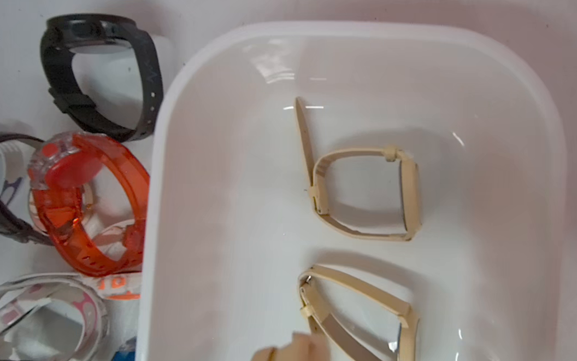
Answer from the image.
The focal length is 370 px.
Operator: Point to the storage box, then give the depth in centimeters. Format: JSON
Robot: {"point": [155, 191], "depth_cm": 16.5}
